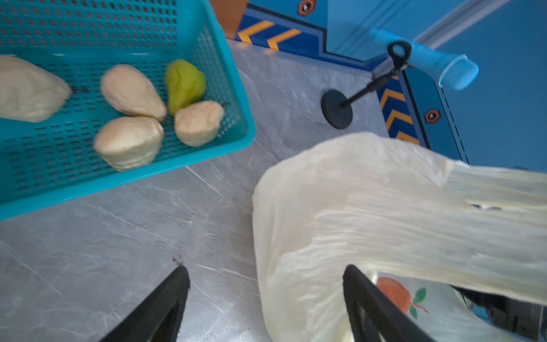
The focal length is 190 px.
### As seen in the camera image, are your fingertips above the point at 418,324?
Yep.

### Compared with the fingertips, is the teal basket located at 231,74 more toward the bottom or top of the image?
Top.

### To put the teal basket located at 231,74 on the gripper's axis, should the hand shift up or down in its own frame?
Up.

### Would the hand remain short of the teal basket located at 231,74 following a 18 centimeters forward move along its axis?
Yep.

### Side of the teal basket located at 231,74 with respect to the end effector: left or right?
Left.

